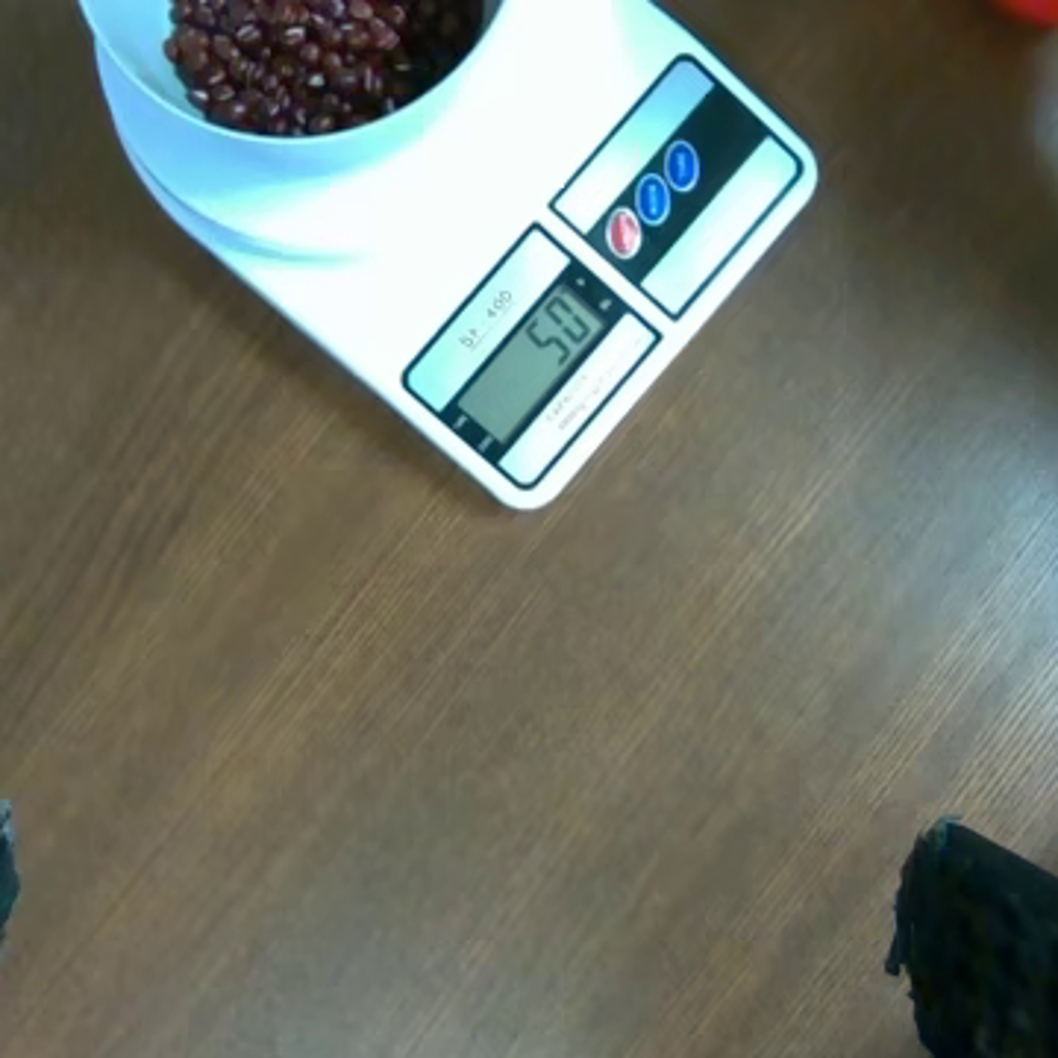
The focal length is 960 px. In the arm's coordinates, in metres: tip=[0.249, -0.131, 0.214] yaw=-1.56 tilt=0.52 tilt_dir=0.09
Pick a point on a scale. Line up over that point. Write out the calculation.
Scale: at (506, 239)
Going straight down, the gripper lands at: (496, 676)
Offset right in the image ~ 0.003 m
Offset up in the image ~ 0.139 m
Image right, in the arm's axes = (cos(yaw), sin(yaw)) = (cos(-1.56), sin(-1.56)) = (0.011, -1.000)
Image up, in the arm's axes = (-sin(yaw), cos(yaw)) = (1.000, 0.011)
Move = offset right * image right + offset up * image up = 0.003 * (0.011, -1.000) + 0.139 * (1.000, 0.011) = (0.139, -0.001) m
New position = tip + move = (0.249, -0.131) + (0.139, -0.001) = (0.388, -0.132) m
Length of the move = sqrt(0.139**2 + (-0.001)**2) = 0.139 m
Lined up before the move (within 0.02 m)? 0.139 >= 0.02, so no
